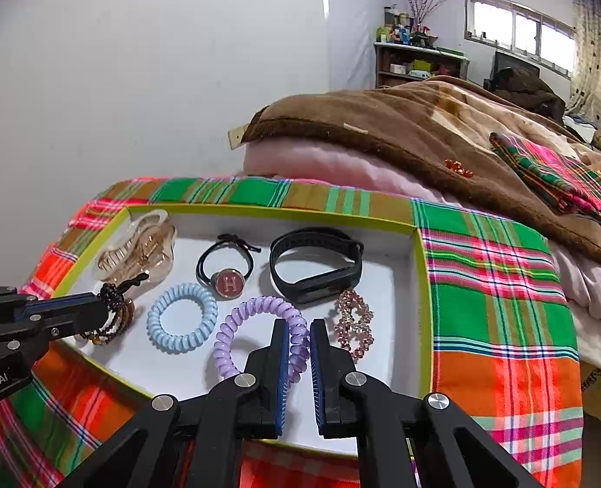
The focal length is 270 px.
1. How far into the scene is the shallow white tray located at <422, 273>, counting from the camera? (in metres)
Around 0.155m.
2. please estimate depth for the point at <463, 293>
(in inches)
I'd say 6.6in.
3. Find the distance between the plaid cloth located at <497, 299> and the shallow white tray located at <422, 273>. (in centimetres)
About 8.0cm, straight-line.
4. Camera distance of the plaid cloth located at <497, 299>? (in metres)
The camera is 0.162m from the plaid cloth located at <497, 299>.
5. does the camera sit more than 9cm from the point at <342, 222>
Yes.
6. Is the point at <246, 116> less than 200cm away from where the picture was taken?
Yes.
